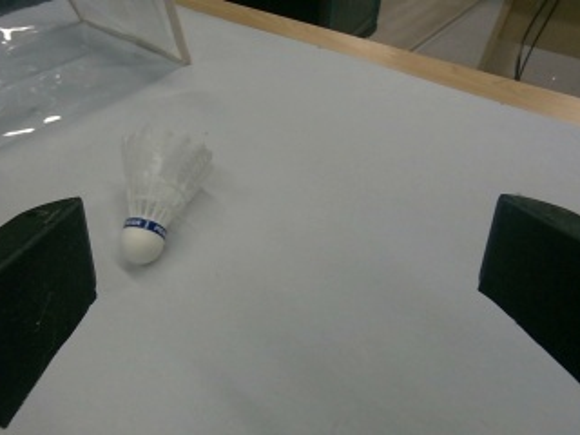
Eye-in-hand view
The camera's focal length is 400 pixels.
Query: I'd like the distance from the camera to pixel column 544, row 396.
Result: Looks like 19.4 cm.
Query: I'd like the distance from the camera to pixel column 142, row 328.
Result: Looks like 20.6 cm.
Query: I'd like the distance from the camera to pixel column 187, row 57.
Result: Looks like 41.7 cm.
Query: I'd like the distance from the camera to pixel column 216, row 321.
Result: Looks like 21.2 cm.
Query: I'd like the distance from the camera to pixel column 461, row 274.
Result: Looks like 24.1 cm.
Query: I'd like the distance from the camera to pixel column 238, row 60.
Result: Looks like 42.8 cm.
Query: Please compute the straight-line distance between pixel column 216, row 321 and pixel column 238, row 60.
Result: The distance is about 31.5 cm.
